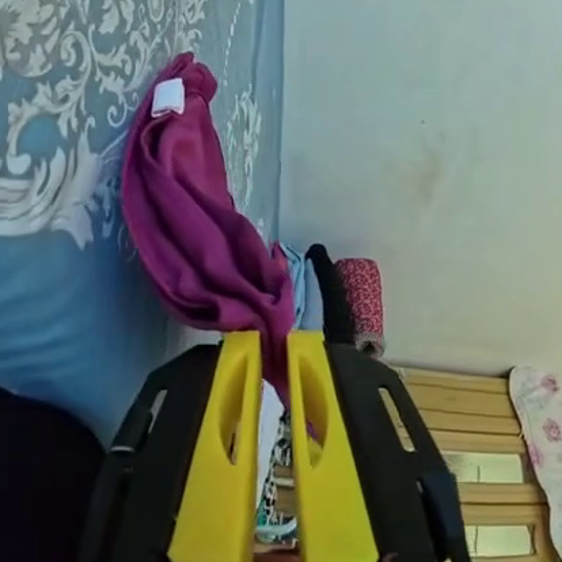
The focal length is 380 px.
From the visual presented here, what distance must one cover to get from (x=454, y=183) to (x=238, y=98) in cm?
106.1

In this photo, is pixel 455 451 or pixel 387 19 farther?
pixel 455 451

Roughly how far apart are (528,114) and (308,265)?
3.459 feet

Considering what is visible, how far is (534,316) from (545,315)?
0.235 feet

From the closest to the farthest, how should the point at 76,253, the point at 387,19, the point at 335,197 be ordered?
the point at 76,253 < the point at 387,19 < the point at 335,197

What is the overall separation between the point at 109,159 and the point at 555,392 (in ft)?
10.007

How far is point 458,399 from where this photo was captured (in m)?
2.292

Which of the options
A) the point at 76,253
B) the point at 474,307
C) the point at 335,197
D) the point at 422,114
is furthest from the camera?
the point at 474,307

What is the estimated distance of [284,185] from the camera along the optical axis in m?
1.566

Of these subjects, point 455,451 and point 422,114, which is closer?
point 422,114

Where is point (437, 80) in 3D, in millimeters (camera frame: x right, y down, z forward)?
(525, -698, 1167)

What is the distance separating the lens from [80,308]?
0.882 ft

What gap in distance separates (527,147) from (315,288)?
1019 millimetres

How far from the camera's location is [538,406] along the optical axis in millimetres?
2206

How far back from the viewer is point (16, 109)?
0.600ft

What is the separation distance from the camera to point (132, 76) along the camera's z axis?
0.320 metres

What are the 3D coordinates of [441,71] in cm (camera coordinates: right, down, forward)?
(53.2, -72.2, 113.9)

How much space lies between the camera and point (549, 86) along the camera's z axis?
42.42 inches

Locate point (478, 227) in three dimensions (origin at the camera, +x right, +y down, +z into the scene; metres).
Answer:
(0.884, -0.267, 1.598)

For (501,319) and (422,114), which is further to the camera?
(501,319)

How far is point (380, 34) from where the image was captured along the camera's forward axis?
1083 millimetres

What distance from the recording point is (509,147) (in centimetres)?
129.1

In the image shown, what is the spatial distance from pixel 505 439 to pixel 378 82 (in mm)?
2216
